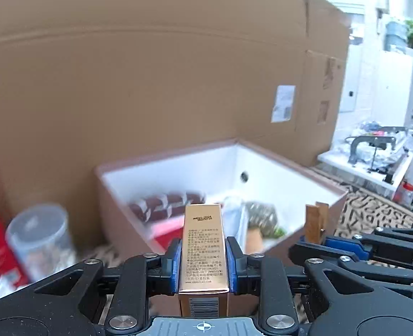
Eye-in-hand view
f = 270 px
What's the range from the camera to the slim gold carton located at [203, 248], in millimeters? The camera is 127 millimeters from the slim gold carton located at [203, 248].
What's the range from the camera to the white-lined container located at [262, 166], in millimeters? The camera is 511 millimeters from the white-lined container located at [262, 166].
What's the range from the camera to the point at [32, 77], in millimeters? The camera is 277 millimeters from the point at [32, 77].
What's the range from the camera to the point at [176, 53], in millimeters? The camera is 396 millimeters from the point at [176, 53].
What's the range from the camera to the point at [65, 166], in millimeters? The camera is 352 millimeters from the point at [65, 166].
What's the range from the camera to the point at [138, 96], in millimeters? The camera is 386 millimeters from the point at [138, 96].
